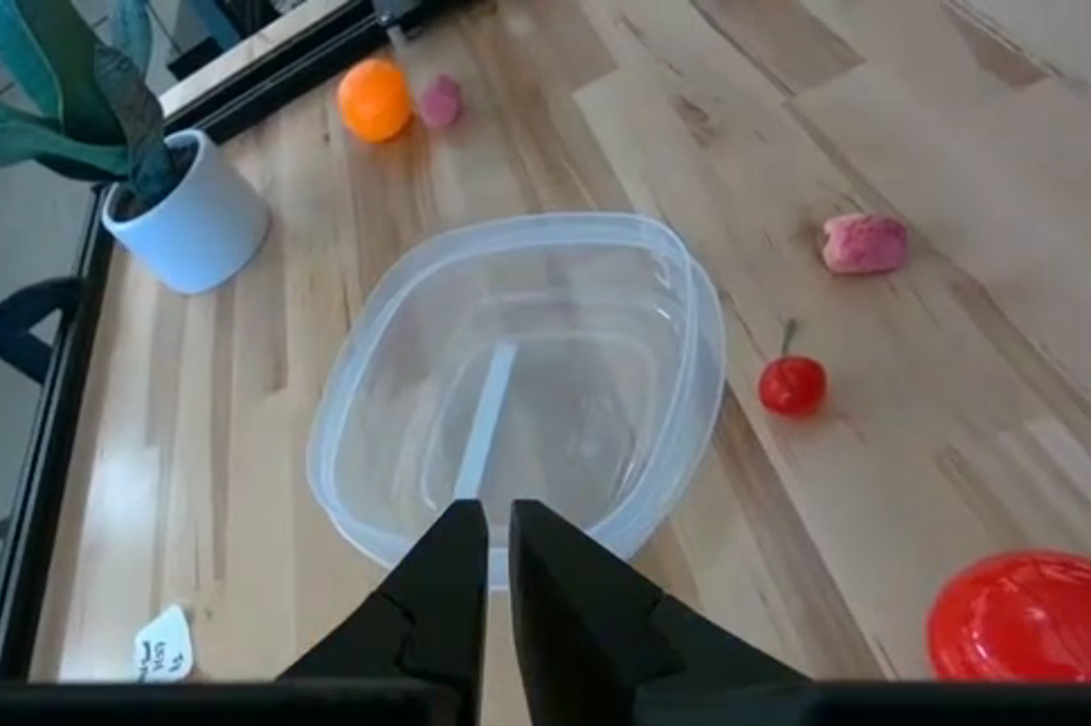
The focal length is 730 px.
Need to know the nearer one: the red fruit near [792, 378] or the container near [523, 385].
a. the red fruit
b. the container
a. the red fruit
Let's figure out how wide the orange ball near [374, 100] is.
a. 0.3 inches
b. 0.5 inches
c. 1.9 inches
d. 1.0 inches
c. 1.9 inches
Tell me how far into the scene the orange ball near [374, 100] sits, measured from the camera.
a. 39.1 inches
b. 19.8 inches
b. 19.8 inches
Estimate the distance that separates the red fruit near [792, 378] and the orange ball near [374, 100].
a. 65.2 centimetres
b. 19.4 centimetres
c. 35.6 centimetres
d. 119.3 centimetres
c. 35.6 centimetres
